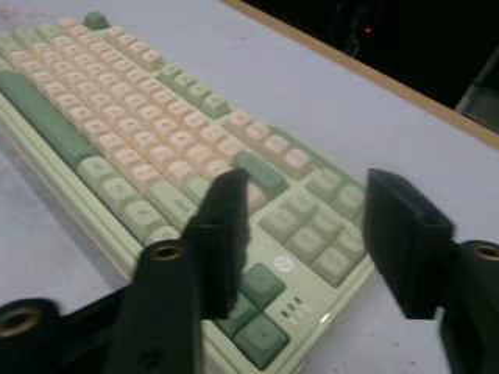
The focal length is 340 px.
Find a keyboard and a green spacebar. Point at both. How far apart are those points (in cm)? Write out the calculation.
Keyboard: pixel (125, 131), depth: about 22.9 cm
Green spacebar: pixel (70, 145), depth: about 21.0 cm
Offset in the image plane: about 2.8 cm
Depth offset = 22.9 - 21.0 = 1.9 cm
Straight-line distance = sqrt(offset in the image plane^2 + depth offset^2) = sqrt(2.8^2 + 1.9^2) = 3.4 cm
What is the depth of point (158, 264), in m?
0.068
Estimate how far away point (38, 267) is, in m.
0.179
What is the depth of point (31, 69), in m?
0.258
